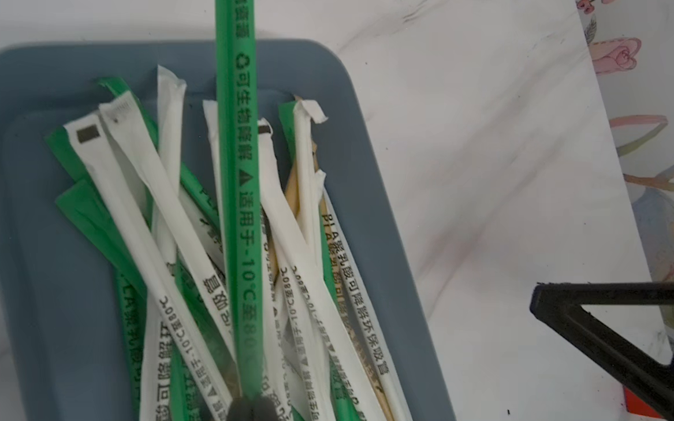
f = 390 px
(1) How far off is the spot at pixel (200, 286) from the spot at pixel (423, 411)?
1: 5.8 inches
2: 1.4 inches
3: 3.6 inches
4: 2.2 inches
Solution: 1: 5.8 inches
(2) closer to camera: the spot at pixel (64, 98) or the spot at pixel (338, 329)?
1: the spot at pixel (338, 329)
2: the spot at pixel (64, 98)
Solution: 2: the spot at pixel (64, 98)
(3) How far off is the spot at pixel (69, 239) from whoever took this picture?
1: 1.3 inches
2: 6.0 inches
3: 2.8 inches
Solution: 2: 6.0 inches
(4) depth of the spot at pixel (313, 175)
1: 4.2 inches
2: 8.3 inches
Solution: 2: 8.3 inches
